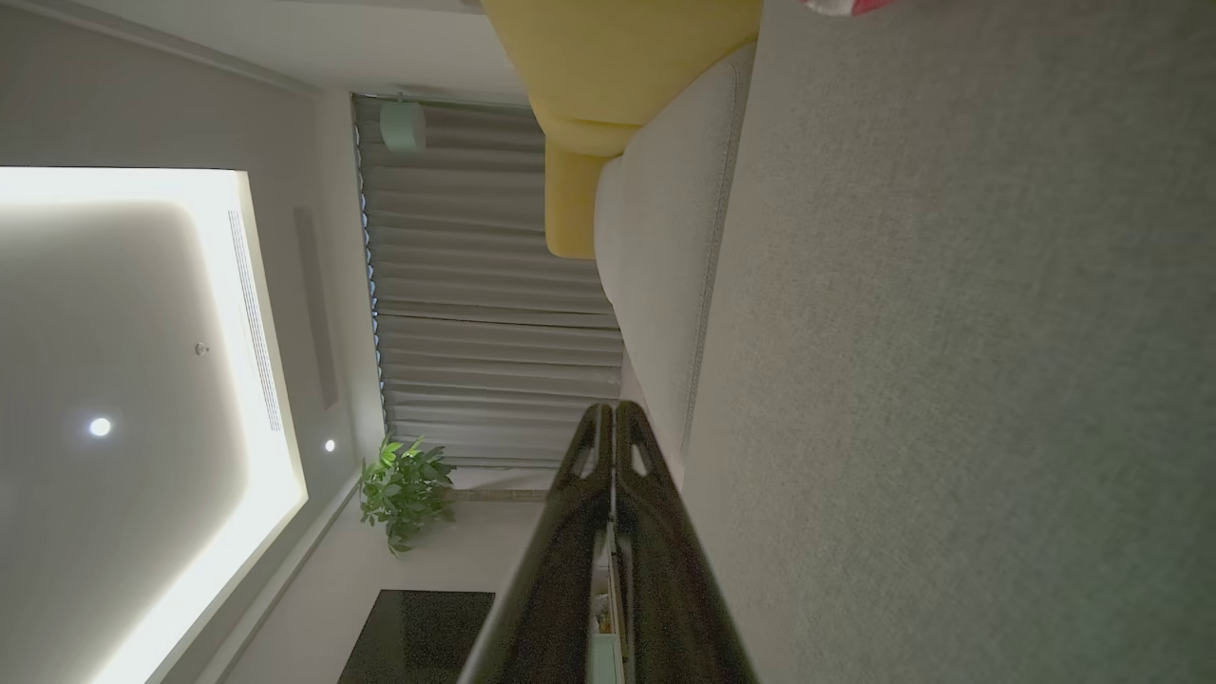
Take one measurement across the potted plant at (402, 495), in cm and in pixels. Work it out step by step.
Physical span ≈ 61.6 cm
Edges: (360, 495), (447, 495)
Span in the image = 447 - 360 = 87 px
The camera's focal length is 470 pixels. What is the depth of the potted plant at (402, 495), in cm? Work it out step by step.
Depth = focal length × physical span / span in the image = 470 × 61.6 / 87 = 332.8 cm
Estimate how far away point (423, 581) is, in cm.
307.5
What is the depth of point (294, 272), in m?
3.12
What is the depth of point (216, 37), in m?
1.88
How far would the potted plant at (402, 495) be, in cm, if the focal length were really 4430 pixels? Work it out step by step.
Depth = focal length × physical span / span in the image = 4430 × 61.6 / 87 = 3136.6 cm
